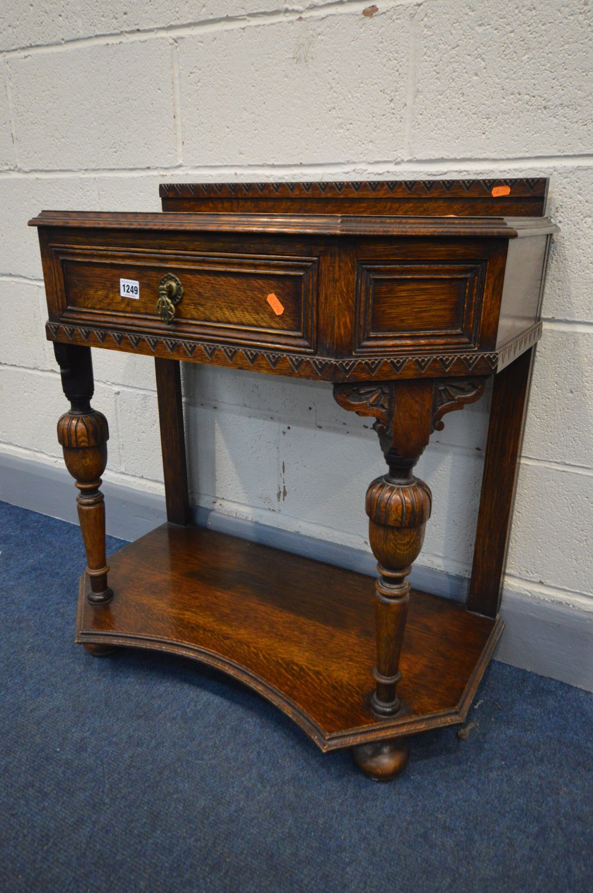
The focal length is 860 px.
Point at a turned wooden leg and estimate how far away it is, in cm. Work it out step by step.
Pixel: (398, 525)
Opposite edges: (376, 778), (408, 382)
Apparent size = √((408 - 376)² + (778 - 382)²) = 397 px
True size ≈ 51.6 cm
Distance = focal length · true size / apparent size = 860 · 51.6 / 397 = 111.8 cm
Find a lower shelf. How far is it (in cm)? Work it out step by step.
Pixel: (287, 632)
Opposite edges: (84, 578), (476, 685)
Apparent size = √((476 - 84)² + (685 - 578)²) = 406 px
True size ≈ 68.2 cm
Distance = focal length · true size / apparent size = 860 · 68.2 / 406 = 144.5 cm
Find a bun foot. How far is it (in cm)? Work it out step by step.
Pixel: (382, 759)
Opposite edges: (356, 761), (408, 755)
Apparent size = √((408 - 356)² + (761 - 755)²) = 52 px
True size ≈ 7.7 cm
Distance = focal length · true size / apparent size = 860 · 7.7 / 52 = 127.3 cm
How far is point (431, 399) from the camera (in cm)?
108.4
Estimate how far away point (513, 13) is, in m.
1.242
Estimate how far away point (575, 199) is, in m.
1.274
